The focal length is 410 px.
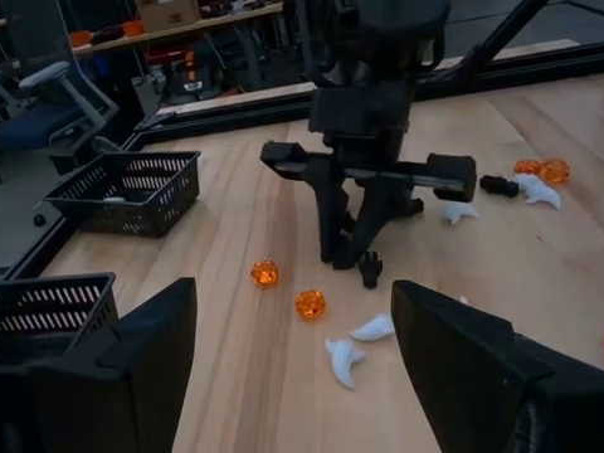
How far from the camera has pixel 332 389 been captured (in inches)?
10.06

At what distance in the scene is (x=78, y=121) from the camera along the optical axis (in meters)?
2.120

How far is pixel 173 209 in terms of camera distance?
43.4cm

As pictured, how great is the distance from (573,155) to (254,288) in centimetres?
34.8

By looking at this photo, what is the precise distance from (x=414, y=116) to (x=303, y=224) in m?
0.273

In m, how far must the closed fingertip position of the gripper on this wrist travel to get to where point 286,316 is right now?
0.208

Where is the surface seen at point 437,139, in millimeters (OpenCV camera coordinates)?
(164, -106, 507)

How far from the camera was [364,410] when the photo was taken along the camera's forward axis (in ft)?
0.792

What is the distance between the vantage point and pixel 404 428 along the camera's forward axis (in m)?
0.230

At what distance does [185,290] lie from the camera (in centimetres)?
9.3

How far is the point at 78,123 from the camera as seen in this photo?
83.61 inches

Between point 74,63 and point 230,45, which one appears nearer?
point 74,63

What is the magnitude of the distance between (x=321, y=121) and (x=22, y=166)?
365.1cm

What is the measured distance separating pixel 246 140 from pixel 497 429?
575 millimetres

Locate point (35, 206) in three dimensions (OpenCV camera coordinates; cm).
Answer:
(-170.9, -12.6, 249.7)

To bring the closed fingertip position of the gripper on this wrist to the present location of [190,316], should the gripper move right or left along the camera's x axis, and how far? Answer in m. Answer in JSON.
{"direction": "left", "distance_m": 0.029}

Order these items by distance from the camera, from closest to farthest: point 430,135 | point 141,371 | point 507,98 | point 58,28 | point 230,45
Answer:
point 141,371, point 430,135, point 507,98, point 58,28, point 230,45

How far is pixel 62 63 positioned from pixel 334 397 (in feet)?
7.361

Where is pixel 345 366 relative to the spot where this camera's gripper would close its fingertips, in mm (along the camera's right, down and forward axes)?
(24, 69, 151)

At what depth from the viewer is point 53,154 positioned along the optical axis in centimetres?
210.5

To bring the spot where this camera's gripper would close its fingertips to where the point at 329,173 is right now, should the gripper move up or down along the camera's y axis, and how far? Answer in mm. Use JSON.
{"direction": "up", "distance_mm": 65}

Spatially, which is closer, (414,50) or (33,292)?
(414,50)

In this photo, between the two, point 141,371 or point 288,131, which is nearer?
point 141,371

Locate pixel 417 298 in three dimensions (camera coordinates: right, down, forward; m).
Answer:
(0.027, 0.017, 0.098)

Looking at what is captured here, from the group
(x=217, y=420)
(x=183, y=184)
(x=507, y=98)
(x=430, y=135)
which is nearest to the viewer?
(x=217, y=420)

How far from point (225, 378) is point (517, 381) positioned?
0.781 ft

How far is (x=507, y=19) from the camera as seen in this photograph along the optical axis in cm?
55.7
